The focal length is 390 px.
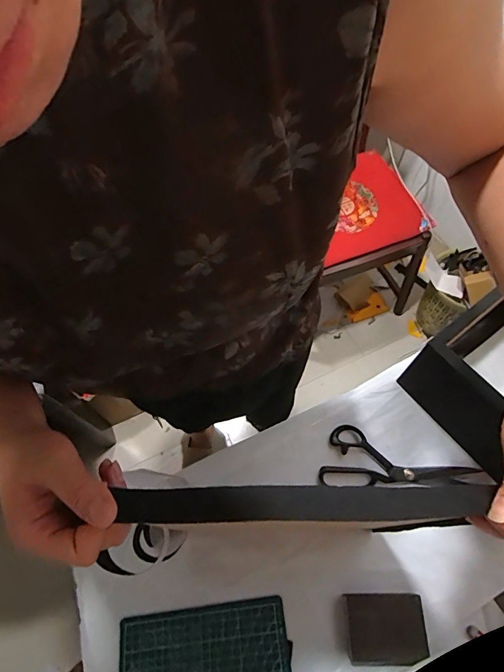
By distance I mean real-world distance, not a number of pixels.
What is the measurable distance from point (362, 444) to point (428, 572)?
18.9 cm

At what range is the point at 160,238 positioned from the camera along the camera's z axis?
221mm

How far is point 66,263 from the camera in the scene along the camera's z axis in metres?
0.214

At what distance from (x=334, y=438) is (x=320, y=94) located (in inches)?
21.18

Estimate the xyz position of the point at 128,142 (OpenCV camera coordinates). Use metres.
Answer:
(-0.055, -0.087, 0.173)

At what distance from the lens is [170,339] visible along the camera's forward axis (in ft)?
1.009

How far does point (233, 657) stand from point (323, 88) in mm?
626

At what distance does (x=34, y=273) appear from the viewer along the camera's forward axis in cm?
21.8

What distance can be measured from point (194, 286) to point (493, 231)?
0.810 ft

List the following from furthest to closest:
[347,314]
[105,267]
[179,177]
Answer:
[347,314] → [105,267] → [179,177]

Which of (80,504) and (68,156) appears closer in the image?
(68,156)

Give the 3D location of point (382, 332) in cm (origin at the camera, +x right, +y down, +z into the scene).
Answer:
(53.3, -1.4, 157.5)

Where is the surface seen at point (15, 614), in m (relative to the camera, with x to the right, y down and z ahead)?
(-0.734, 0.866, 1.207)

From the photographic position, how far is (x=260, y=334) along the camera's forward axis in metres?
0.436

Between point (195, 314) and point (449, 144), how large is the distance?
259 mm

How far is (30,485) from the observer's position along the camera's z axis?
267mm

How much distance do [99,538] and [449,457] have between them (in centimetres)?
54.6

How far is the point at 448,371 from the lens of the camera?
534 millimetres

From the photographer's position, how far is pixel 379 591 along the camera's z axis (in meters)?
0.534

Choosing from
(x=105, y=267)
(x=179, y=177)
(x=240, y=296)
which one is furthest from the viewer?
(x=240, y=296)

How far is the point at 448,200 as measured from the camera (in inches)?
62.61

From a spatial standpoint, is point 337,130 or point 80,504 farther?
point 80,504

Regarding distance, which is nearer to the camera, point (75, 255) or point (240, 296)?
point (75, 255)
